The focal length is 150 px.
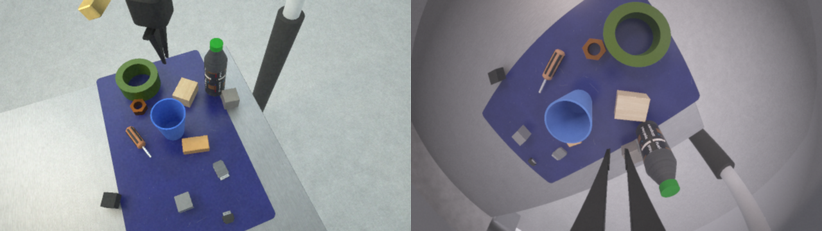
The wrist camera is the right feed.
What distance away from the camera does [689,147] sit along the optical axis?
1427 millimetres

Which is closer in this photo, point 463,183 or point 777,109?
point 463,183

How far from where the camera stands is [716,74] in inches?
43.08

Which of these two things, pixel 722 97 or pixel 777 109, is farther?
pixel 777 109

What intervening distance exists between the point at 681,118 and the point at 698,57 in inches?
39.57

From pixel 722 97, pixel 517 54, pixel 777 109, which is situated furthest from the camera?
pixel 777 109

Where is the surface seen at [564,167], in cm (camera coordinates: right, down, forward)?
(-14.9, 14.9, 39.0)

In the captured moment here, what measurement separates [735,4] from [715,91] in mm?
928

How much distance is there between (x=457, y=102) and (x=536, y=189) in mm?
430

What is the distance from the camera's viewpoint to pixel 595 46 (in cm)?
26.3

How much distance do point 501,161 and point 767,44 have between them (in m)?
2.434

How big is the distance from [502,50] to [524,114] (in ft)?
0.556

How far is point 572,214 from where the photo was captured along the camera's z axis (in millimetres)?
1966

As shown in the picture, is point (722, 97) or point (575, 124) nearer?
point (575, 124)

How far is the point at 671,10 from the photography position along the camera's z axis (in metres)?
0.879

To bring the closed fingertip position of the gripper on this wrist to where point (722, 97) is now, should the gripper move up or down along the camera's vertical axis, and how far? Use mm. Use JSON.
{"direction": "up", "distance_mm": 215}

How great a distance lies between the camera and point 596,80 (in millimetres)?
292

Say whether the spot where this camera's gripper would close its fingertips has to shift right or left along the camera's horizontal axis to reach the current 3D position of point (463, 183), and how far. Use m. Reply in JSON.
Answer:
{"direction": "left", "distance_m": 0.965}

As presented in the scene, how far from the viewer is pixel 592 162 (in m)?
0.383

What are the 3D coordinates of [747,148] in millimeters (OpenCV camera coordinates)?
(1917, 485, 1527)

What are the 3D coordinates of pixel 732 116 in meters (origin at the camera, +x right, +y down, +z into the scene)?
(1.283, 0.004, 1.283)

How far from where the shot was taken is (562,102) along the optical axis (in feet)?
0.907

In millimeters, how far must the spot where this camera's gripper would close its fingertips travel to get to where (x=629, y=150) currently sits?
199

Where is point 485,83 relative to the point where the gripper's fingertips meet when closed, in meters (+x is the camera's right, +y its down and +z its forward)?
(-0.352, -0.121, 0.138)

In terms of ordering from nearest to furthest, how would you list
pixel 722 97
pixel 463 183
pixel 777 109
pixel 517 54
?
1. pixel 517 54
2. pixel 463 183
3. pixel 722 97
4. pixel 777 109

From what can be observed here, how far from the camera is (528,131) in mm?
333

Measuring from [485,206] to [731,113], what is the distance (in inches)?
93.14
